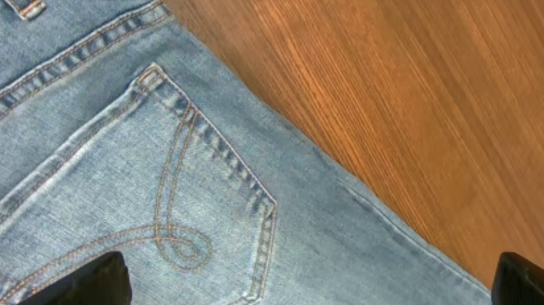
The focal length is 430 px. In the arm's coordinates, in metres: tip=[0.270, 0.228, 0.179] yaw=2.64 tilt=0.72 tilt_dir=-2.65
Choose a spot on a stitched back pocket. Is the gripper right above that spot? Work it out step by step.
Stitched back pocket: at (145, 189)
Going straight down, the gripper lands at: (179, 209)
Gap right in the picture ≈ -0.021 m
Gap up in the picture ≈ 0.013 m
Picture right, in the arm's axes = (cos(yaw), sin(yaw)) = (cos(2.64), sin(2.64)) = (-0.877, 0.481)
Picture up, in the arm's axes = (-sin(yaw), cos(yaw)) = (-0.481, -0.877)
Move = gap right × picture right + gap up × picture up = -0.021 × (-0.877, 0.481) + 0.013 × (-0.481, -0.877) = (0.012, -0.022) m
Target = tip + move = (0.270, 0.228) + (0.012, -0.022) = (0.282, 0.206) m
Length of the move = √(0.012² + (-0.022)²) = 0.025 m
Lined up (within 0.02 m)? 0.025 ≥ 0.02, so no
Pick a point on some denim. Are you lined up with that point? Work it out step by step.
Denim: at (90, 145)
Going straight down, the gripper lands at: (179, 209)
Gap right in the picture ≈ -0.052 m
Gap up in the picture ≈ 0.037 m
Picture right, in the arm's axes = (cos(yaw), sin(yaw)) = (cos(2.64), sin(2.64)) = (-0.877, 0.481)
Picture up, in the arm's axes = (-sin(yaw), cos(yaw)) = (-0.481, -0.877)
Move = gap right × picture right + gap up × picture up = -0.052 × (-0.877, 0.481) + 0.037 × (-0.481, -0.877) = (0.028, -0.057) m
Target = tip + move = (0.270, 0.228) + (0.028, -0.057) = (0.298, 0.171) m
Length of the move = √(0.028² + (-0.057)²) = 0.064 m
Lined up (within 0.02 m)? 0.064 ≥ 0.02, so no
